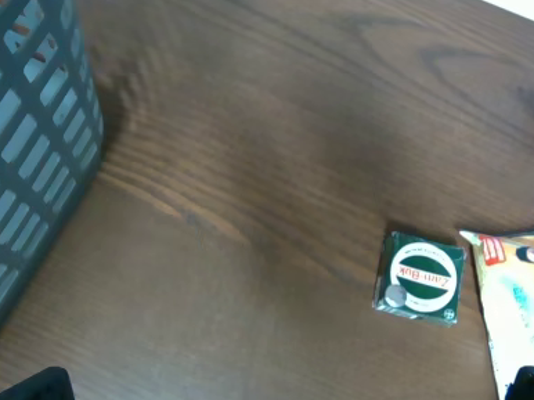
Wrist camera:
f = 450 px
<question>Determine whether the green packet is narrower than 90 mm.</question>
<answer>yes</answer>
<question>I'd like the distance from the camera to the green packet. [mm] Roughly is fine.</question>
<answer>The green packet sits about 359 mm away.</answer>
